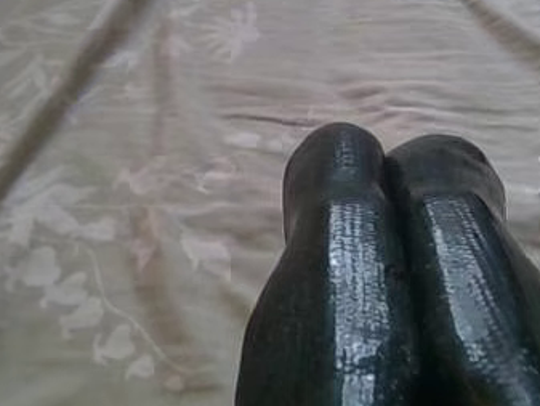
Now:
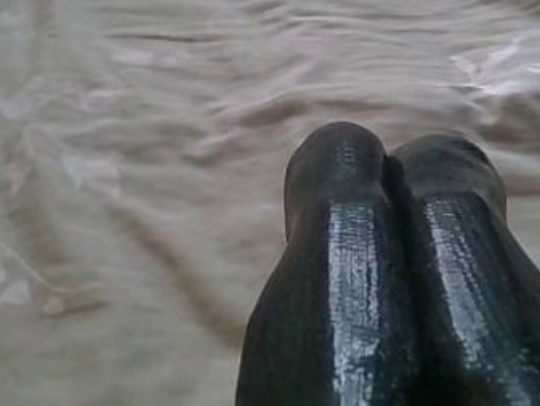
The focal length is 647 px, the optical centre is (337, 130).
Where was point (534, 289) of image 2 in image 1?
on the gripper
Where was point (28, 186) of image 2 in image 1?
[152, 264]
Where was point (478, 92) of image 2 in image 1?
out of view
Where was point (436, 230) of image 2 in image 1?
on the gripper
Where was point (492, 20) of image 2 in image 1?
out of view
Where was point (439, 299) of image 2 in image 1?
on the gripper
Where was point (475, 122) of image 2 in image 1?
out of view
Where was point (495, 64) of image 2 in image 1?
out of view
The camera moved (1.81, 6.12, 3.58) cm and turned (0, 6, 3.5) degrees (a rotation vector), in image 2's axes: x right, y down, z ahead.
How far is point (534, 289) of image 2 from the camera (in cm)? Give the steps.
Match in image 1: it moves with the camera, so can't triangulate
Depth ~ 6.3 cm
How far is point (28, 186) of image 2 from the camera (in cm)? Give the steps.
Match in image 1: (152, 264)
Lens distortion: small
Without the rotation = (152, 264) rotated by (0, -6, -3.5) degrees = (85, 282)
Parallax in y = 282 - 186 = 96 px
Pixels from centre = 282 - 130 = 152 px
Depth = (focal length * move down - pixels from centre * move ahead) / parallax = (647 * 6.12 - 152 * 3.58) / 96 = (3959.64 - 544.16) / 96 = 3415.48 / 96 = 35.6 cm
